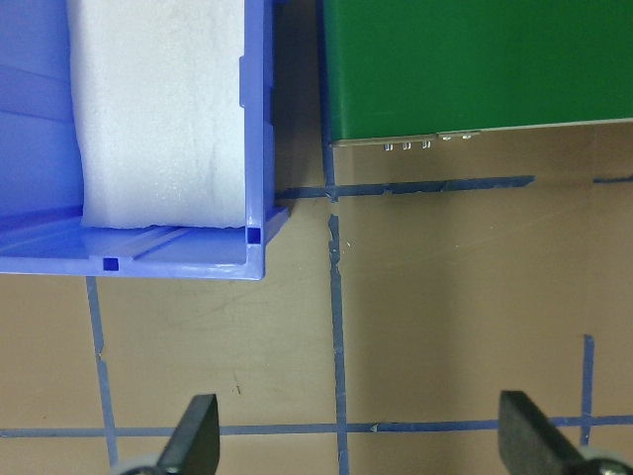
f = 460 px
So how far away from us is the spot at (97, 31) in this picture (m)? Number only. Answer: 0.382
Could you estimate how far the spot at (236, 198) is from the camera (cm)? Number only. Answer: 39.8
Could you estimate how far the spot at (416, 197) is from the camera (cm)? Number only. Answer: 42.4
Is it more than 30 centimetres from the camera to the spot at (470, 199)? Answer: yes
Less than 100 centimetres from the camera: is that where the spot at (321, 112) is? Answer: yes
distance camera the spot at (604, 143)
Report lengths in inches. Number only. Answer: 16.1
